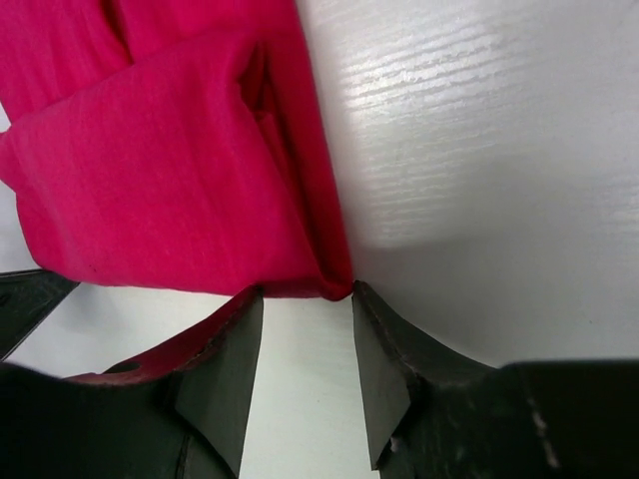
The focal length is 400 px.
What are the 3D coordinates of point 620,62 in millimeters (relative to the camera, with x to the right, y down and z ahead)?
(67, -40, 88)

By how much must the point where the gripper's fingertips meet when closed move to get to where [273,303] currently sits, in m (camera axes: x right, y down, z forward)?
(-0.017, 0.009, 0.031)

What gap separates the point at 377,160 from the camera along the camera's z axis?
0.127 meters

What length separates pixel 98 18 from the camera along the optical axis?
15.8 cm

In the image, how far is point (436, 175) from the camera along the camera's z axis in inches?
4.67

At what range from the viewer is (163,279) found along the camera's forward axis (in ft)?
0.564

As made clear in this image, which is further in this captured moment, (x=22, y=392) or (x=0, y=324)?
(x=0, y=324)

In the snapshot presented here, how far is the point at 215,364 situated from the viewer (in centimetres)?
8.8

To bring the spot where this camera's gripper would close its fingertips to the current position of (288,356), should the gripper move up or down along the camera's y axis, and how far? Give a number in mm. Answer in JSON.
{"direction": "down", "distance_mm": 35}

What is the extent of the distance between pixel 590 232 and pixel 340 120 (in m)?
0.079

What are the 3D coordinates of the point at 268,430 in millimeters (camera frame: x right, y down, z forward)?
(-30, 107, 222)

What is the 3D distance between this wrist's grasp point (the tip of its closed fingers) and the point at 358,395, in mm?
58

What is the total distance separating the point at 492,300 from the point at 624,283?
0.112 ft

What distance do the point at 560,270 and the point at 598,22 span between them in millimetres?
62

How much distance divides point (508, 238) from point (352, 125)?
5.9 cm

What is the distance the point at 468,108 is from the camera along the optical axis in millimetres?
107

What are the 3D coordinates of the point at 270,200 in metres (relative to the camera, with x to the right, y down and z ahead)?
(-0.017, -0.014, 0.129)

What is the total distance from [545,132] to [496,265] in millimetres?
41

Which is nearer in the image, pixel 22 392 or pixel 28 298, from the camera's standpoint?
pixel 22 392

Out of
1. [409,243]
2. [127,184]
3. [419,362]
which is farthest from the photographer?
[127,184]

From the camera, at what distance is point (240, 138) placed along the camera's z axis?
0.123 meters

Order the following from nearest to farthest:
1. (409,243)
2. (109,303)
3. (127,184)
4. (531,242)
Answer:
(531,242)
(409,243)
(127,184)
(109,303)

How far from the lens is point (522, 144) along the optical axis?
0.104 metres

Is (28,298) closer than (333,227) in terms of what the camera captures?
No

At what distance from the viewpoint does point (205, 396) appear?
8.1cm

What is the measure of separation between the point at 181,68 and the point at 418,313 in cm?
11.3

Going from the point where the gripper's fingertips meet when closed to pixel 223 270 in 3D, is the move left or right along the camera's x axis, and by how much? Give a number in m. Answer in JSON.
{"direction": "left", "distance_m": 0.033}
